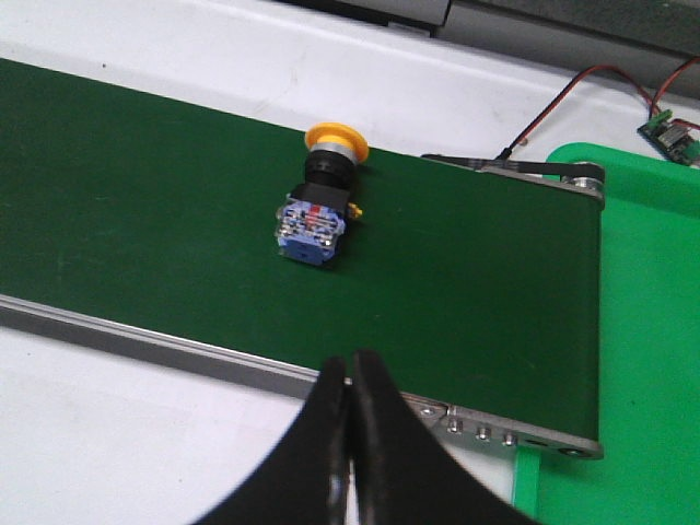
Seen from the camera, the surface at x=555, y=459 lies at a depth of 12.9 in.
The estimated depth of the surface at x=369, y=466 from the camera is 3.1 in.
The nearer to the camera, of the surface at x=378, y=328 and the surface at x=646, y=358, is the surface at x=378, y=328.
